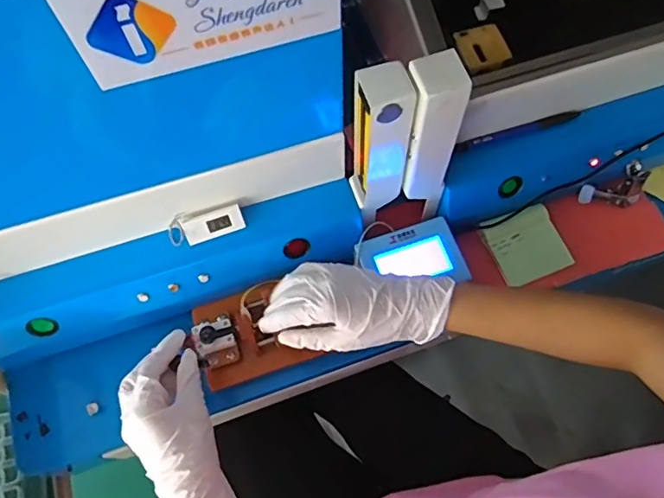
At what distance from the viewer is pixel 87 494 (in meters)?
0.862

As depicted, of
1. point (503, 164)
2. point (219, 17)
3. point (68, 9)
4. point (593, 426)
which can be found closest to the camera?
point (68, 9)

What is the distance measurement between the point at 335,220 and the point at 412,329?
0.467 ft

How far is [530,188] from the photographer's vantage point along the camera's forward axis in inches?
21.79

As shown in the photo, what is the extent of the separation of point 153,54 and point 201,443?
0.981ft

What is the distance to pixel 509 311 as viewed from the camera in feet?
1.531

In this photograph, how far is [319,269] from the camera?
1.586ft

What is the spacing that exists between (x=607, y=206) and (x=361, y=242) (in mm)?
282

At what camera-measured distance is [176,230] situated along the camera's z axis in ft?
1.680

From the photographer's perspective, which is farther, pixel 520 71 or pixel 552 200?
pixel 552 200

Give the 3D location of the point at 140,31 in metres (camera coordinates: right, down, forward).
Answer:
(-0.112, -0.127, 0.312)

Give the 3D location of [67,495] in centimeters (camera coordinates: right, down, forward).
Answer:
(-30.2, 28.2, 60.5)

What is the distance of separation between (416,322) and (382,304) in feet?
0.110

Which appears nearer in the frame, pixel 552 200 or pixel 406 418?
pixel 552 200

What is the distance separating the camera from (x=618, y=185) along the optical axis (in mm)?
573

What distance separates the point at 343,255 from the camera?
54.6cm

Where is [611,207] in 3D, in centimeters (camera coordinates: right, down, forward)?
(31.1, -4.7, 57.9)

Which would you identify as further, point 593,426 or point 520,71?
point 593,426

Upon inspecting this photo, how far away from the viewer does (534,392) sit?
1170mm

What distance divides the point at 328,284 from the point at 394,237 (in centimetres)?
11.3

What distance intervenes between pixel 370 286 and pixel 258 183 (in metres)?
0.154

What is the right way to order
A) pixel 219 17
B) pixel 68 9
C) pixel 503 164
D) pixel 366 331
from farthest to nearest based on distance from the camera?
pixel 503 164 → pixel 366 331 → pixel 219 17 → pixel 68 9

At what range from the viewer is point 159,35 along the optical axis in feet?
1.046
